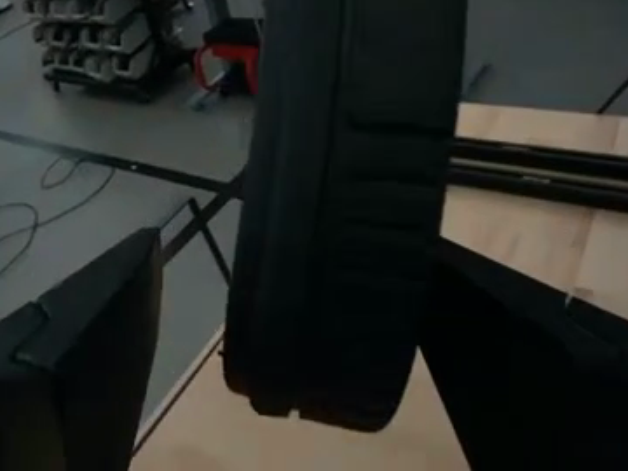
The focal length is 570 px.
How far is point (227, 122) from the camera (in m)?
2.93
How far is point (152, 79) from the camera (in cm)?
345.4
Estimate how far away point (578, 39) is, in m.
2.74
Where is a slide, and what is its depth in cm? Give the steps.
Location: (353, 105)
Endpoints: (253, 123), (450, 140)
Size in pixels = √((450 - 253)² + (140 - 123)²) = 198 px
Real size ≈ 2.6 cm
Distance = focal length × real size / size in pixels = 570 × 2.6 / 198 = 7.5 cm
